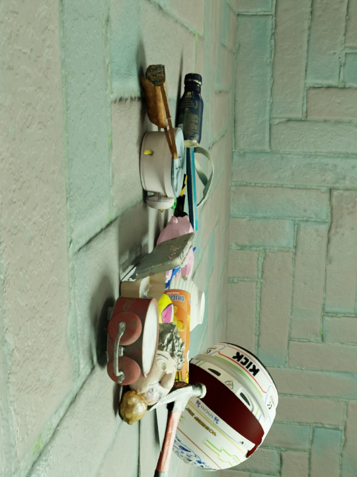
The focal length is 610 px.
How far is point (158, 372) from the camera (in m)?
0.911
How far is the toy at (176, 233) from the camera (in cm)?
120.7
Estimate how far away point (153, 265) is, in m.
0.945
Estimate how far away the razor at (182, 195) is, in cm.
134.9
